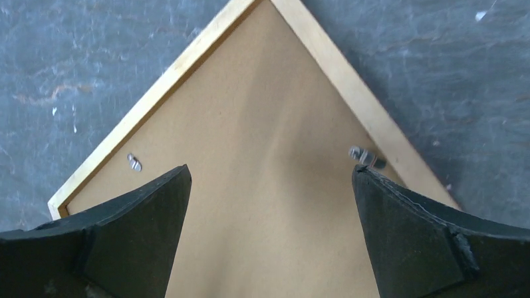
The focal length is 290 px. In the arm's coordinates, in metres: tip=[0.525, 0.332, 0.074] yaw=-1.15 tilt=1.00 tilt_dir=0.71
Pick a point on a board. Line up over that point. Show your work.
Board: pixel (253, 113)
Where the gripper would land: (303, 167)
Offset right in the picture ≈ -0.037 m
Offset up in the picture ≈ 0.040 m
Picture right, in the arm's axes = (cos(yaw), sin(yaw)) = (cos(-1.15), sin(-1.15)) = (0.408, -0.913)
Picture up, in the arm's axes = (-sin(yaw), cos(yaw)) = (0.913, 0.408)
Move = offset right × picture right + offset up × picture up = -0.037 × (0.408, -0.913) + 0.040 × (0.913, 0.408) = (0.021, 0.050) m
New position = tip + move = (0.525, 0.332) + (0.021, 0.050) = (0.546, 0.382) m
Length of the move = √(0.021² + 0.050²) = 0.054 m
Lined up before moving (within 0.02 m)? 0.054 ≥ 0.02, so no
